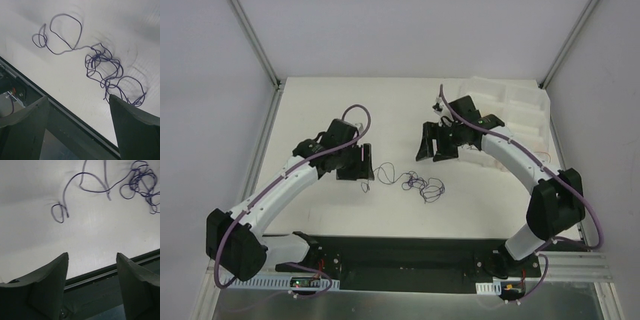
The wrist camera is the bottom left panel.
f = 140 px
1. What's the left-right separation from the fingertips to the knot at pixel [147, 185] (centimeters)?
Right 11.6 centimeters.
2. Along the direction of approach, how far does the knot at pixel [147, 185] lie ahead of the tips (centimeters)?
About 18.6 centimeters.
